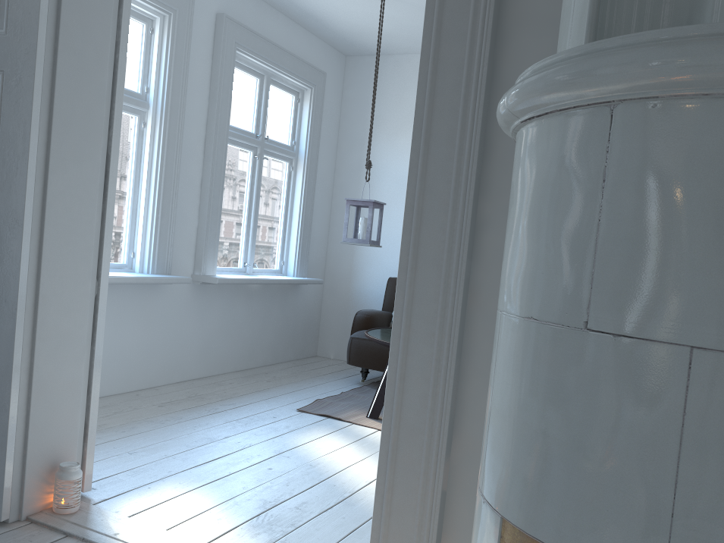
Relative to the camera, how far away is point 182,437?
338 cm

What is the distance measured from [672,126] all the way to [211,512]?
2.19m

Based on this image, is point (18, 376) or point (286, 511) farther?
point (286, 511)

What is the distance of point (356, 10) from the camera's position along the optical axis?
507cm

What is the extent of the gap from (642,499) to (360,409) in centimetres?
355

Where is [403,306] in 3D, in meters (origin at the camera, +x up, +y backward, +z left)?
(-0.09, -1.64, -0.10)

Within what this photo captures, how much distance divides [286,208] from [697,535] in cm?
510

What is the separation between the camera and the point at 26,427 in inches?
89.4

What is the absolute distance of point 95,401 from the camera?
8.25ft

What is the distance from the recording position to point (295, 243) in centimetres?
576

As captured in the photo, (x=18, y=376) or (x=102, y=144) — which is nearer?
(x=18, y=376)

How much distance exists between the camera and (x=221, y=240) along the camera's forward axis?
5.04m

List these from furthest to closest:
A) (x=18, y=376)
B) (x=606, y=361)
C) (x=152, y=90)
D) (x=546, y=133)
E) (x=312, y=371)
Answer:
(x=312, y=371) > (x=152, y=90) > (x=18, y=376) > (x=546, y=133) > (x=606, y=361)

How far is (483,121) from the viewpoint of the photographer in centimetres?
156

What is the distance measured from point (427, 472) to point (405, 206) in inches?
25.3

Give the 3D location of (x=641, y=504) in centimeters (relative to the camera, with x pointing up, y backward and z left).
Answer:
(-30, -86, -36)

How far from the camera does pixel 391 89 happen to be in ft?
19.9

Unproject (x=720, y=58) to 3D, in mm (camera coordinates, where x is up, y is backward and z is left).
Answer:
(252, -794, -423)

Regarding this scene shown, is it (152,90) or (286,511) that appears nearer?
(286,511)

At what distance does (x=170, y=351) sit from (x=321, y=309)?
2033mm

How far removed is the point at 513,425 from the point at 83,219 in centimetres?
186

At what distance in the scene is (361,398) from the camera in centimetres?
464

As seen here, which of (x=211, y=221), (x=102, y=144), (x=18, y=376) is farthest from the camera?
(x=211, y=221)
